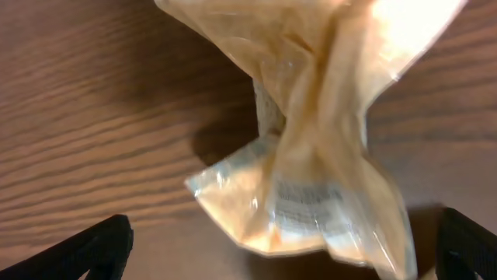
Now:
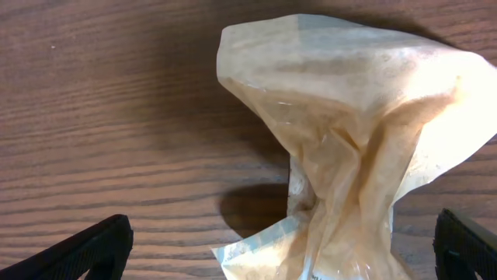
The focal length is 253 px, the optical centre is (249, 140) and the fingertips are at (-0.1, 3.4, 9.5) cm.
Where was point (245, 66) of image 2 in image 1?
out of view
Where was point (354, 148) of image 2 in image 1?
[307, 50]
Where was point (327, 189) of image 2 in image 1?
[286, 100]
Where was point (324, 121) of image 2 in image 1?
[275, 30]
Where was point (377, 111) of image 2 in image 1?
[323, 4]
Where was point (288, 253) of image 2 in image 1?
[262, 177]
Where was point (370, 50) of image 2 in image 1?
out of view
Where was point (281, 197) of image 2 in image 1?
[252, 128]
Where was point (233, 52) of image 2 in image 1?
out of view
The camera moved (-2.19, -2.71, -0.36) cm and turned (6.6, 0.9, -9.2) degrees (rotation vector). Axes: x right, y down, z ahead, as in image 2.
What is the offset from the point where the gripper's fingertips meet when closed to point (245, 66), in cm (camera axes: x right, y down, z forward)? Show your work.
In image 1: out of view, so can't triangulate
Depth ≈ 12.7 cm
Right of the camera = (x - centre x) × depth / focal length = (245 - 249) × 12.7 / 253 = -0.2 cm
Down from the camera = (y - centre y) × depth / focal length = (66 - 140) × 12.7 / 253 = -3.7 cm
Offset = (right, down, depth) - fingertips = (-0.2, -3.7, 12.7) - (-0.1, 3.4, 9.5) = (-0.1, -7.1, 3.2) cm
Would closing now pinch that exact spot? no
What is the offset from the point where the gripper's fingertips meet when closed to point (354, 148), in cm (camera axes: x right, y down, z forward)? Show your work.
In image 1: (307, 50)
Lens distortion: small
Corrected for the turn = (307, 50) rotated by (-6.6, -0.9, 9.2) degrees = (312, 91)
Parallax in y = 91 - 148 = -57 px
Pixels from centre = 91 - 140 = -49 px
Depth = (focal length × move down - pixels from centre × move ahead) / parallax = (253 × (-2.71) - (-49) × (-0.36)) / (-57) = (-685.63 - 17.64) / (-57) = -703.27 / (-57) = 12.3 cm
Right of the camera = (x - centre x) × depth / focal length = (354 - 249) × 12.3 / 253 = 5.1 cm
Down from the camera = (y - centre y) × depth / focal length = (148 - 140) × 12.3 / 253 = 0.4 cm
Offset = (right, down, depth) - fingertips = (5.1, 0.4, 12.3) - (-0.1, 3.4, 9.5) = (5.2, -3.0, 2.8) cm
Would closing now pinch that exact spot? no
